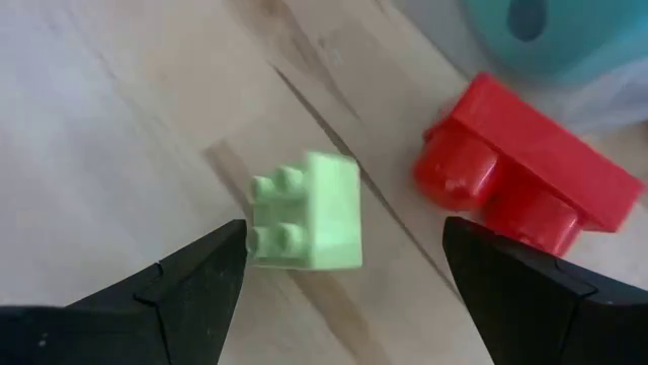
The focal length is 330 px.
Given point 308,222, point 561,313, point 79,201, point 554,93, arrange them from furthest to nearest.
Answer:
point 554,93 → point 79,201 → point 308,222 → point 561,313

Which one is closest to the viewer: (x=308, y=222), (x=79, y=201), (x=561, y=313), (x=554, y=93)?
(x=561, y=313)

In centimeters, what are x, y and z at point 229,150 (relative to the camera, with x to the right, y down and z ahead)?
(-3.6, -1.2, 12.7)

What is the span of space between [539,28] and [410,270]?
9.6 cm

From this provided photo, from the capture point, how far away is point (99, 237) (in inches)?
4.59

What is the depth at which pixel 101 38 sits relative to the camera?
0.13m

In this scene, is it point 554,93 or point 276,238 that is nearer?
point 276,238

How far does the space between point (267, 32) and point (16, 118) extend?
0.332 feet

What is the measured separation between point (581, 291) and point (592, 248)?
0.307 feet

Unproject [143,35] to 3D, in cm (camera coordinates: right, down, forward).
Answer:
(-7.4, -5.9, 13.4)

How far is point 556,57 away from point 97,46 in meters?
0.17

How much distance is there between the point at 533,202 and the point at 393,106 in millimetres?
62

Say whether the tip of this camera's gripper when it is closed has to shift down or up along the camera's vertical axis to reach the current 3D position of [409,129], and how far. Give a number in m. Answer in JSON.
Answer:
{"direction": "up", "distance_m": 0.040}

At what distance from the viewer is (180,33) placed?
13.5cm

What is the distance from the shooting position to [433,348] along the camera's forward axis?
11.9cm

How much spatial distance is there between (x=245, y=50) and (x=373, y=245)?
3.72 inches

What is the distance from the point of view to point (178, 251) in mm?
80

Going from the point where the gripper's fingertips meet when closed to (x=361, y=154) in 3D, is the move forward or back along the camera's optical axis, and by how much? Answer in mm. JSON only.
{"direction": "forward", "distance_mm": 22}

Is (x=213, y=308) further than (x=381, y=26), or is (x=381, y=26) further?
(x=381, y=26)

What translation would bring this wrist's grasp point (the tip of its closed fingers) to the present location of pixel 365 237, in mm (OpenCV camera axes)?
(5, 3, 16)

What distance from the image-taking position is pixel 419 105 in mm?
138

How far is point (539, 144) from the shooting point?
10.4 centimetres

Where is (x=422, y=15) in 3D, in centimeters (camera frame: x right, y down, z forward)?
(4.5, -7.4, 14.7)

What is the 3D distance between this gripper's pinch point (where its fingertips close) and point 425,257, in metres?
0.03

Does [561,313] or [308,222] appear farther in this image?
[308,222]

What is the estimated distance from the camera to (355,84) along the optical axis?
0.14m

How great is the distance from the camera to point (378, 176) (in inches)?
5.12
